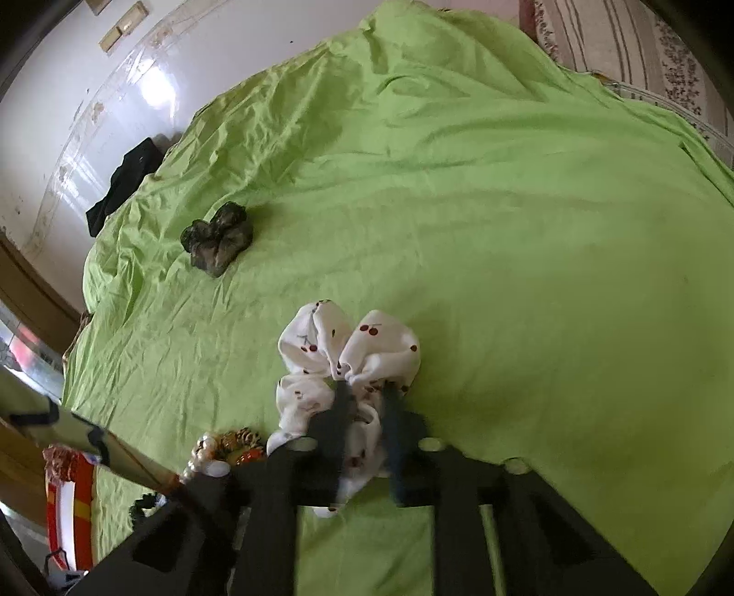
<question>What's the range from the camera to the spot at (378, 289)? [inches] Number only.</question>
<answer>6.9</answer>
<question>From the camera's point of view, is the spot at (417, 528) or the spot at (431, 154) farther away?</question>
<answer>spot at (431, 154)</answer>
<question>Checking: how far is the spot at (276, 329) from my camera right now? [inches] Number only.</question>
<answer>7.8</answer>
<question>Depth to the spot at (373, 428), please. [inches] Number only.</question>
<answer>3.9</answer>
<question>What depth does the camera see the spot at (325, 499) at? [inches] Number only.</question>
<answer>2.5</answer>
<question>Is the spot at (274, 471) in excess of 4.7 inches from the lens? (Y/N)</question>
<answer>N</answer>
